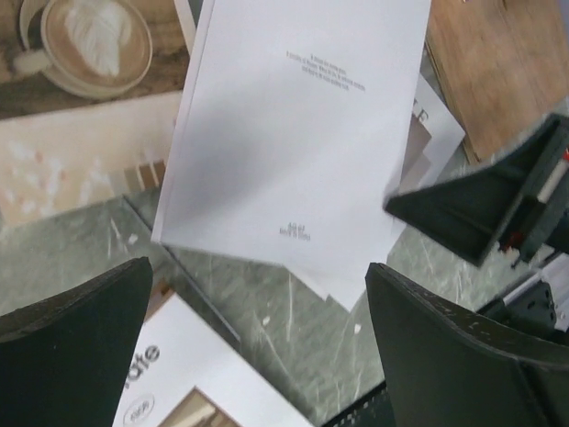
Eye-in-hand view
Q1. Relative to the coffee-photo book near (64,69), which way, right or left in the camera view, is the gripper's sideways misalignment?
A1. right

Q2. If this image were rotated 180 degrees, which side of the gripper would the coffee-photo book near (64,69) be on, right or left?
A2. right

